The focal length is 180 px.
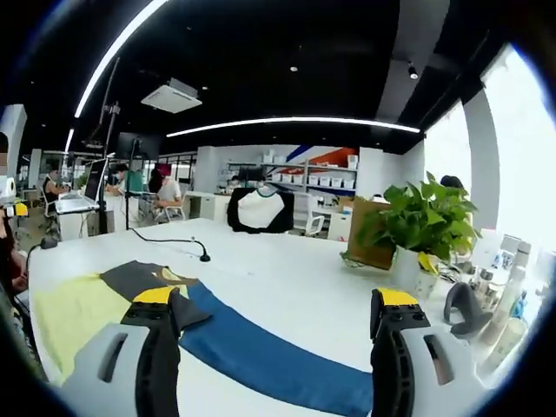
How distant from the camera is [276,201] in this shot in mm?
1211

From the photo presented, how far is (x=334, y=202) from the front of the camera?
11.122ft

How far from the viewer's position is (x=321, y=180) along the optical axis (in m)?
4.951

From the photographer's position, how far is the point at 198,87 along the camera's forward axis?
2.693m

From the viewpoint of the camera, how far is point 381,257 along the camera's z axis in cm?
60.4

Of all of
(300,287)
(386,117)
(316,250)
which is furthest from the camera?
(386,117)

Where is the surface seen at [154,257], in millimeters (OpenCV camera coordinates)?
(-409, 168, 497)

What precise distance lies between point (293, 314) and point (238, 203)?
0.999m

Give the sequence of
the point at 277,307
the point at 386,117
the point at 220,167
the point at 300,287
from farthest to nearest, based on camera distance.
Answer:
the point at 220,167
the point at 386,117
the point at 300,287
the point at 277,307

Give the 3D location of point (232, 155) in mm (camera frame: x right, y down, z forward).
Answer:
(-1538, -1832, 6099)

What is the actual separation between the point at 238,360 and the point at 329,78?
3278 millimetres

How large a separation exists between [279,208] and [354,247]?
593 mm

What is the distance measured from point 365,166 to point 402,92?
2823 millimetres

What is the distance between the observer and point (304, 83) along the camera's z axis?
2635 mm

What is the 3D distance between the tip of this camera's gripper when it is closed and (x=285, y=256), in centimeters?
58.3

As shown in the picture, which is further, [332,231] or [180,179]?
[180,179]

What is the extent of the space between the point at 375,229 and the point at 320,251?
328mm

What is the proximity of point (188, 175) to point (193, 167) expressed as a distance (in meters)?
0.331

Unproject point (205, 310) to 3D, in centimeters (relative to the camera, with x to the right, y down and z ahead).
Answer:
(-14.2, 20.7, 30.4)

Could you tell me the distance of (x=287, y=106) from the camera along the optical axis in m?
3.627

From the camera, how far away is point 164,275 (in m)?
0.393

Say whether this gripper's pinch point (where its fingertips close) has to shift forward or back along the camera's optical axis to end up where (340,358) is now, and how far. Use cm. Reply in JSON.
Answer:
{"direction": "forward", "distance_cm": 7.9}

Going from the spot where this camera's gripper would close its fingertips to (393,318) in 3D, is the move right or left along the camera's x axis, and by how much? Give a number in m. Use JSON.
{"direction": "right", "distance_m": 0.047}

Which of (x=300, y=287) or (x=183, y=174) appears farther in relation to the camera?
(x=183, y=174)

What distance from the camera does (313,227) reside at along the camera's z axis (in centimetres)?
263.5

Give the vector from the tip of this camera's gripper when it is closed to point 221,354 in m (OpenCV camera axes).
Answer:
(-0.094, 0.166, 0.072)

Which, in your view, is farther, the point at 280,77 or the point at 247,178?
the point at 247,178
